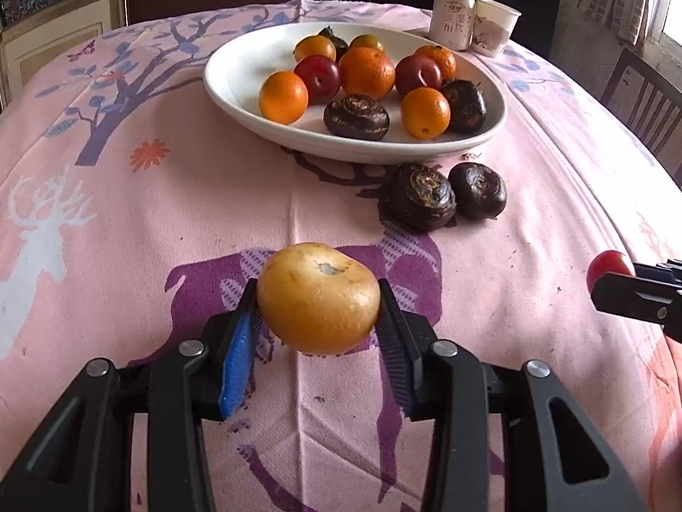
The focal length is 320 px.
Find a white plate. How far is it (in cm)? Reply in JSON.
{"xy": [235, 73], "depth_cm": 25.7}
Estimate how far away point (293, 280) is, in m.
0.10
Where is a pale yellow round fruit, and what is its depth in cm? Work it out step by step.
Position in the image: (316, 295)
Endpoints: (262, 270), (370, 329)
Apparent size = √((370 − 262)² + (329 − 270)²) = 123 px
True size ≈ 4.0 cm
Distance = focal length × true size / apparent size = 320 × 4.0 / 123 = 10.4 cm
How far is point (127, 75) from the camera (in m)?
0.31
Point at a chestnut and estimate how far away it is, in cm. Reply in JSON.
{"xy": [357, 116], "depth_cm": 19.4}
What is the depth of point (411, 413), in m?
0.06
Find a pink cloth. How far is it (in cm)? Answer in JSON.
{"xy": [122, 212], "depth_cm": 17.3}
